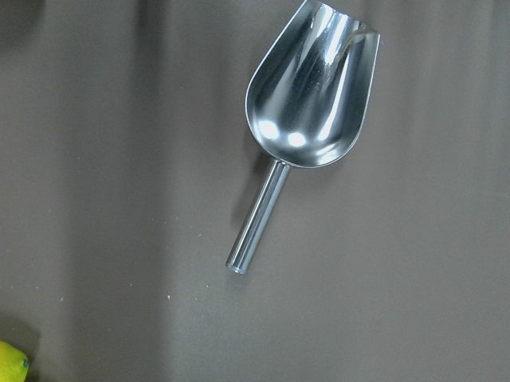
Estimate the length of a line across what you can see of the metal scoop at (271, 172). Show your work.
True size: about 23.0 cm
Opposite edges: (226, 264), (350, 16)
Size in pixels = sqrt((350 - 226)^2 + (264 - 16)^2) = 277 px
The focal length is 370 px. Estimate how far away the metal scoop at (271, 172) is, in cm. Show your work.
Distance from the camera = focal length * true size / size in pixels = 370 * 23.0 / 277 = 30.7 cm
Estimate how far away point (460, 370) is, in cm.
36.6
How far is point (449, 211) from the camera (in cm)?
34.7
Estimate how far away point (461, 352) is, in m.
0.36
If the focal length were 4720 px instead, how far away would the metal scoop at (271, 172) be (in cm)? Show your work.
Distance from the camera = focal length * true size / size in pixels = 4720 * 23.0 / 277 = 391.9 cm
